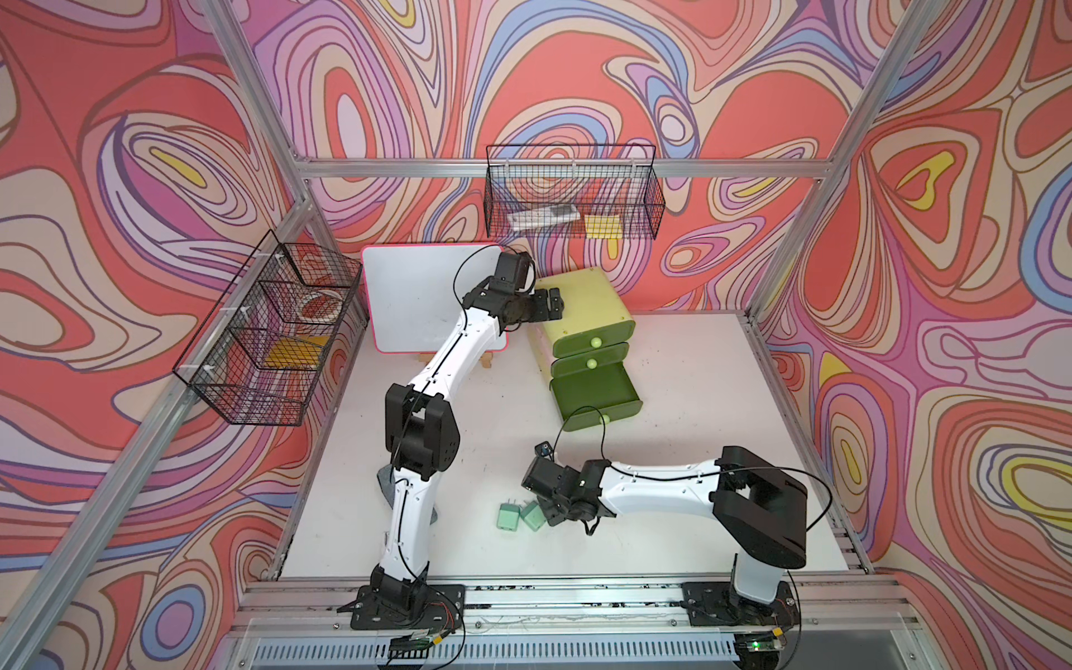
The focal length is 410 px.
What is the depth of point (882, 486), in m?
0.80
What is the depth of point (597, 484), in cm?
60.8
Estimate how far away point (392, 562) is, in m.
0.64
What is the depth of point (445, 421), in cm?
56.1
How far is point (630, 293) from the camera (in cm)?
121.6
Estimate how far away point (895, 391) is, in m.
0.76
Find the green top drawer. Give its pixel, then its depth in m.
(620, 331), 0.922 m
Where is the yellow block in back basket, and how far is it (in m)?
(601, 223), 0.922 m
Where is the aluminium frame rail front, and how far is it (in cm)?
(302, 612), 76.0 cm
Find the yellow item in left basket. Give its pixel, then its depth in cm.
(288, 352), 72.9 cm
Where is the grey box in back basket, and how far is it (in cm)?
(527, 218), 90.6 cm
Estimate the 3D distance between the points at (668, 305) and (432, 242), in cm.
71.2
